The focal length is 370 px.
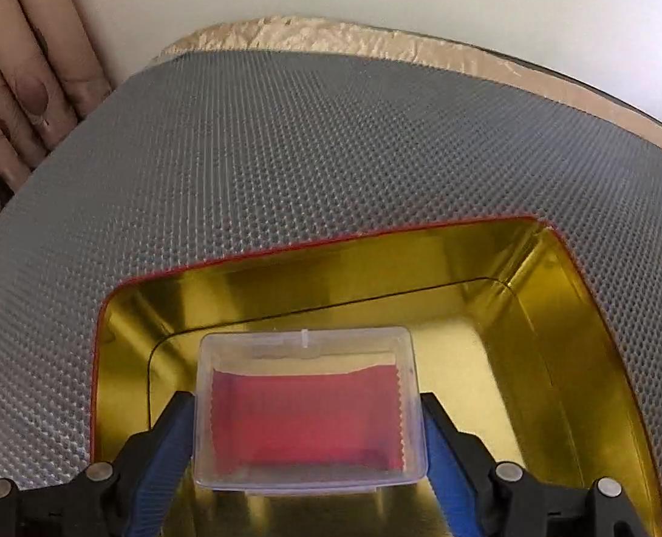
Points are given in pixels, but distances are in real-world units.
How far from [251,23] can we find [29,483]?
0.49 metres

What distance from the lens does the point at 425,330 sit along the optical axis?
0.525 feet

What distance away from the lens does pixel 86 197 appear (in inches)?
8.70

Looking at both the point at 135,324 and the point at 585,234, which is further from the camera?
the point at 585,234

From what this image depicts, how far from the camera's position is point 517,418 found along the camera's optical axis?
13.5 centimetres

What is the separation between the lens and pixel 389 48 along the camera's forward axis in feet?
1.10

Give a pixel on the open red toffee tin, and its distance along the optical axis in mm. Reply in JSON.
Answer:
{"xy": [596, 338], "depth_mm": 109}

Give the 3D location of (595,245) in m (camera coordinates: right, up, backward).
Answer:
(0.165, 0.017, -0.189)

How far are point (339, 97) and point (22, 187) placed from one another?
0.933 ft

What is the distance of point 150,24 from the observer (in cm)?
46.8

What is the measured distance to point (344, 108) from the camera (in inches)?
10.43

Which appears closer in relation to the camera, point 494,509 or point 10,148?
point 494,509

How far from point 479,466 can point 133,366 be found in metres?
0.12

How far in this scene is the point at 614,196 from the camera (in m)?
0.21

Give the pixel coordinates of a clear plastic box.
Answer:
[308,411]

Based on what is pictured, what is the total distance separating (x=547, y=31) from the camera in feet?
1.01

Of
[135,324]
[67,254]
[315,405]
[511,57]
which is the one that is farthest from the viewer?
[511,57]

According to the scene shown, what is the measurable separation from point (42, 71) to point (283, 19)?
0.43m

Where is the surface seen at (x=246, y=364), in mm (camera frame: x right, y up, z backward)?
(-24, -27, -100)
